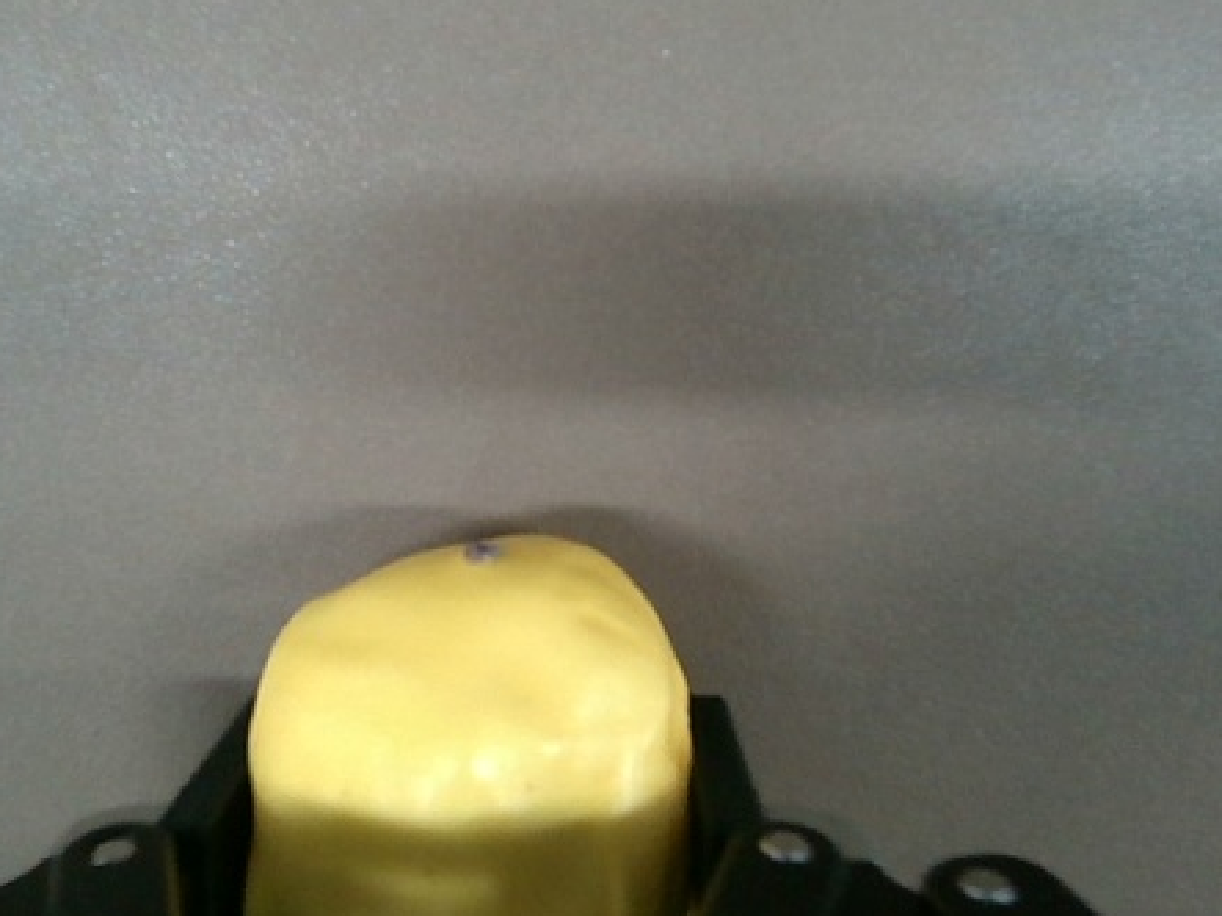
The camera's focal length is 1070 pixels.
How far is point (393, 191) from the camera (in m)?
0.151
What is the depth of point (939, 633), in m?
0.157
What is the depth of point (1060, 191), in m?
0.149
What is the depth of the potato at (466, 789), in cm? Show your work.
True size ≈ 5.4 cm
Endpoints: (252, 789), (688, 789)
Size in the image = 688 - 252 = 436 px
Depth = focal length * true size / size in the image = 1070 * 5.4 / 436 = 13.3 cm
